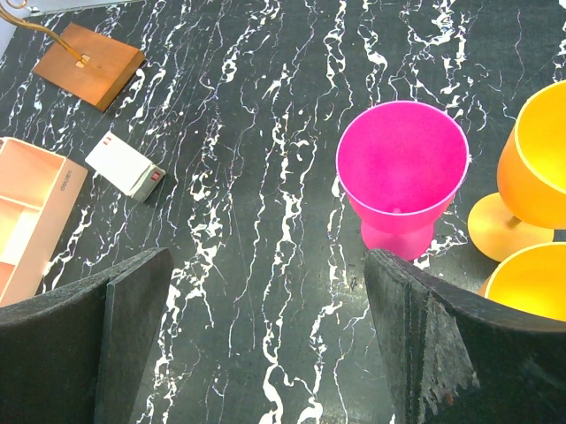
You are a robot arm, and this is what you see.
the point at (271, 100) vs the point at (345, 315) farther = point at (271, 100)
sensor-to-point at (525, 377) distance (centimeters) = 6
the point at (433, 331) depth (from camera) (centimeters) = 9
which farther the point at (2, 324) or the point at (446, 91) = point at (446, 91)
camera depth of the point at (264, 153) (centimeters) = 45
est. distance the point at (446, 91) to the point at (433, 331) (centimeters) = 40
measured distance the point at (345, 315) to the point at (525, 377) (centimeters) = 31
